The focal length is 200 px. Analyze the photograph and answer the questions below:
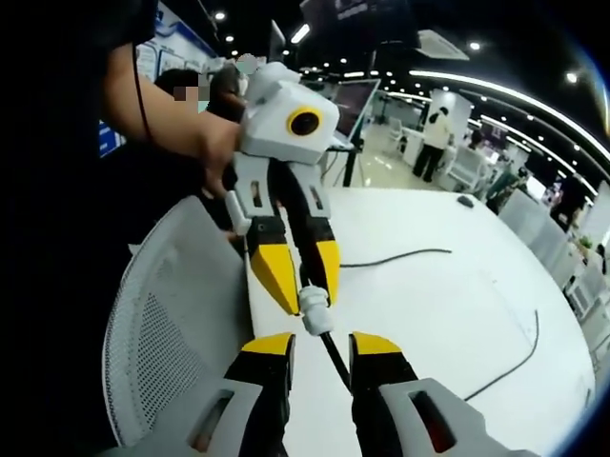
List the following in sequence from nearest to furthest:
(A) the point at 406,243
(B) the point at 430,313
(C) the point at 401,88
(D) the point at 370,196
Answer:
(B) the point at 430,313 → (A) the point at 406,243 → (D) the point at 370,196 → (C) the point at 401,88

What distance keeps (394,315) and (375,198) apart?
1.411 feet

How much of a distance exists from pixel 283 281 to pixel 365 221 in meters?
0.438

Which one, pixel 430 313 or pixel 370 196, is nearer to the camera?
pixel 430 313

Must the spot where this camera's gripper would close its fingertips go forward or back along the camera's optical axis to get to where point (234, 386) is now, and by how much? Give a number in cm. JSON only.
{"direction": "back", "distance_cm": 7.3}

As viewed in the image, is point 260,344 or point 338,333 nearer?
point 260,344

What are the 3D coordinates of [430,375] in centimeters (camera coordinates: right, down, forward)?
(18.1, 21.7, 21.9)

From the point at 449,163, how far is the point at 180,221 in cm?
356.5

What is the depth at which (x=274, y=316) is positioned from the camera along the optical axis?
292 mm

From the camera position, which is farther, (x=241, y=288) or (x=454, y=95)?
(x=454, y=95)

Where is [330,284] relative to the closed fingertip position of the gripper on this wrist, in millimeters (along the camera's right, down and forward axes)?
(8, -27, 17)

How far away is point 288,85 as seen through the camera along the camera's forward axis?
4.68 inches

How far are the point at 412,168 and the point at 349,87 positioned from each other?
11.213 ft

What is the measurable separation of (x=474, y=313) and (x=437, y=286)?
114mm

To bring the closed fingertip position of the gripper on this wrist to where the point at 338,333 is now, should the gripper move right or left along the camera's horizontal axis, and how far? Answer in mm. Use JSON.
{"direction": "right", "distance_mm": 34}

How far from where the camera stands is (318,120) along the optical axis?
13.9cm

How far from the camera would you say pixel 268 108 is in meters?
0.121

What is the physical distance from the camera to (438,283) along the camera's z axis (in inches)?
14.78

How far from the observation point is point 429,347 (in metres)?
0.259

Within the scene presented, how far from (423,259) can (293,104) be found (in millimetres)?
444

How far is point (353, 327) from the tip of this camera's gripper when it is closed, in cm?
19.3

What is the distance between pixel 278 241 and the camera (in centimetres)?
13.3

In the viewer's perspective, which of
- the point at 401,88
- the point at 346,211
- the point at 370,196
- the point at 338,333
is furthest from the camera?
the point at 401,88

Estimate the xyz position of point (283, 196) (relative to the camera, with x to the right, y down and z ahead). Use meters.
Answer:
(-0.027, -0.036, 0.179)

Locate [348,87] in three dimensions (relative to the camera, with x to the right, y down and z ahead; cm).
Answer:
(13.4, -58.1, 61.9)

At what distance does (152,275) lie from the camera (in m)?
0.175

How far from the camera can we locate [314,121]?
13.9 cm
